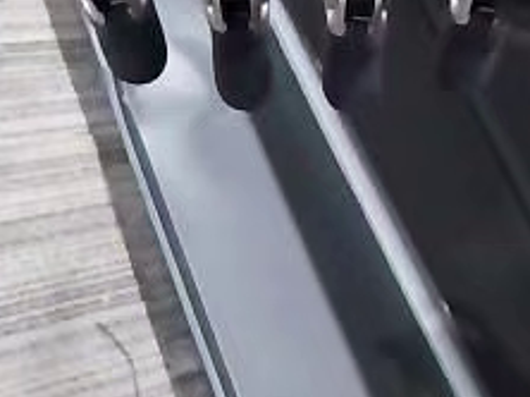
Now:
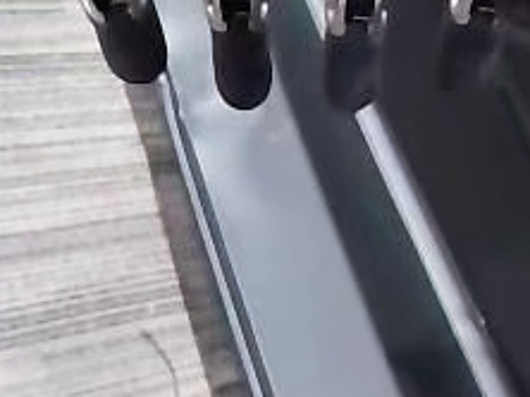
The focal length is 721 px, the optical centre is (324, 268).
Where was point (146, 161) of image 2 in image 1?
[95, 151]
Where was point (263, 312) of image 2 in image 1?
[216, 295]
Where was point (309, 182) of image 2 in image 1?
[259, 163]
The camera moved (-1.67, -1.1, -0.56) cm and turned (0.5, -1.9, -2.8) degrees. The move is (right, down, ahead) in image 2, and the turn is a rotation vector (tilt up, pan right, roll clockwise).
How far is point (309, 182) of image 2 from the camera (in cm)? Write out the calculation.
Same point in image 1: (259, 163)
Lens distortion: small
Corrected for the turn = (259, 163) rotated by (-0.5, 1.9, 2.8) degrees = (288, 167)
Shift in x = 288 - 309 = -21 px
Pixels from centre = 288 - 324 = -36 px
Depth = (focal length * move right - pixels from centre * move ahead) / shift = (721 * (-1.67) - (-36) * (-0.56)) / (-21) = (-1204.07 - 20.16) / (-21) = -1224.23 / (-21) = 58.3 cm
